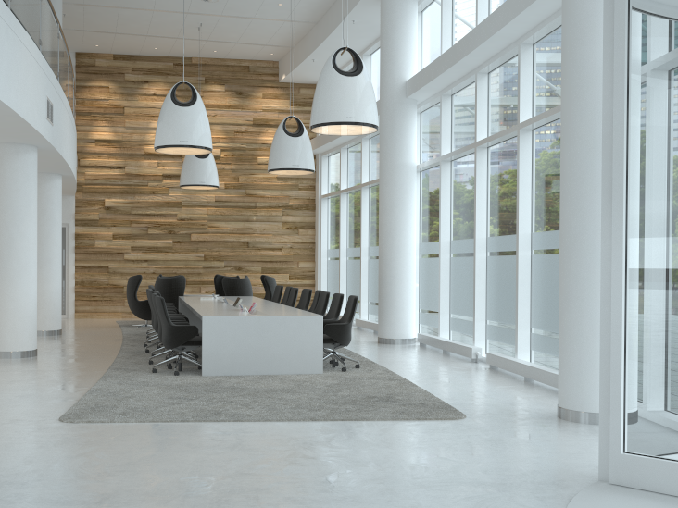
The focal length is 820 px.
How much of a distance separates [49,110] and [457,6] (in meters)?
6.68

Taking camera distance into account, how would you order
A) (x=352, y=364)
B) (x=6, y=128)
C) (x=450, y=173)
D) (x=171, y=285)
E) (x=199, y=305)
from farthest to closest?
1. (x=171, y=285)
2. (x=450, y=173)
3. (x=199, y=305)
4. (x=352, y=364)
5. (x=6, y=128)

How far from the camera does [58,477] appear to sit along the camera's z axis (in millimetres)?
5117

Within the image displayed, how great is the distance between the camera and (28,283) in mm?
11739

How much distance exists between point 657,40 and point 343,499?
3.32 metres

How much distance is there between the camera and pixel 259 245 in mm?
21305

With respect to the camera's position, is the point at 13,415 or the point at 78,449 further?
the point at 13,415

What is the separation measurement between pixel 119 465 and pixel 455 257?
349 inches

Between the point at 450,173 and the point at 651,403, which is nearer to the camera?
the point at 651,403

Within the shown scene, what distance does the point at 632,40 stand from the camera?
518 cm

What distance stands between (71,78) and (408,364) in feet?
29.5

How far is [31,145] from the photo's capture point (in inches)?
465

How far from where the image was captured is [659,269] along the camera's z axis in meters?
5.04

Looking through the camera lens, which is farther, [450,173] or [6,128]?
[450,173]

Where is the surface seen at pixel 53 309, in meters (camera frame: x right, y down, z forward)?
(-5.44, 1.06, 15.39)

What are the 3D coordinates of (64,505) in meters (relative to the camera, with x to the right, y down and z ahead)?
(-1.54, 1.41, 4.50)

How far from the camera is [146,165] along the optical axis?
20750 millimetres

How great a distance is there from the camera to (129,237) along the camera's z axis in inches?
814

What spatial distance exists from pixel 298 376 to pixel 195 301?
4.63 meters

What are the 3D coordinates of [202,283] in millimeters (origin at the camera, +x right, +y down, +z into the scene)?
(-3517, 764, 20975)

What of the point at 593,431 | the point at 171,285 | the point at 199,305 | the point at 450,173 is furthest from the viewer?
the point at 171,285

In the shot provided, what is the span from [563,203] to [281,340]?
4.08 m

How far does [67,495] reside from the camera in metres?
4.71
